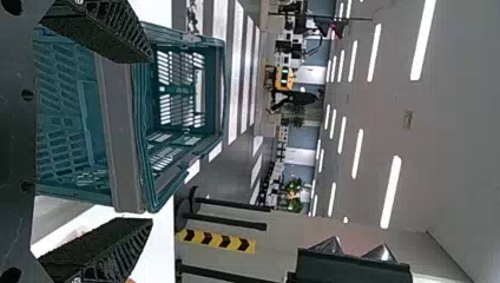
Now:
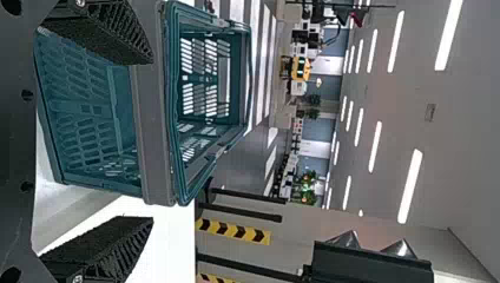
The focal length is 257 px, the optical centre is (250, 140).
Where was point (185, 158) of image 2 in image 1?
[159, 167]
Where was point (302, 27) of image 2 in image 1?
[285, 38]
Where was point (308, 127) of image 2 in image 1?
[293, 135]
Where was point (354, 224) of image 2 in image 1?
[338, 230]
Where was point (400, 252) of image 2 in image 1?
[381, 257]
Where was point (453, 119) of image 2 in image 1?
[428, 126]
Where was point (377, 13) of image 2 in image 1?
[356, 25]
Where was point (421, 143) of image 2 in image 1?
[400, 149]
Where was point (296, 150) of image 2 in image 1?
[282, 158]
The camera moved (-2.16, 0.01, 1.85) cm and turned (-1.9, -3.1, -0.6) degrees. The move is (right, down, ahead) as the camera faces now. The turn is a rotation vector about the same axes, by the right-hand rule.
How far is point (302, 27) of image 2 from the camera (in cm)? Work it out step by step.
In image 1: (285, 38)
Lens distortion: small
Corrected for the turn = (285, 38) rotated by (1.9, 3.1, 0.6) degrees = (301, 27)
Disparity in x = 301 - 302 = -1 px, too small to triangulate
Estimated depth: about 826.3 cm
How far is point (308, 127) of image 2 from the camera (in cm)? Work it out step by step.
In image 1: (293, 135)
Lens distortion: small
Corrected for the turn = (293, 135) rotated by (1.9, 3.1, 0.6) degrees = (308, 127)
Disparity in x = 308 - 308 = 0 px, too small to triangulate
Estimated depth: about 1171.8 cm
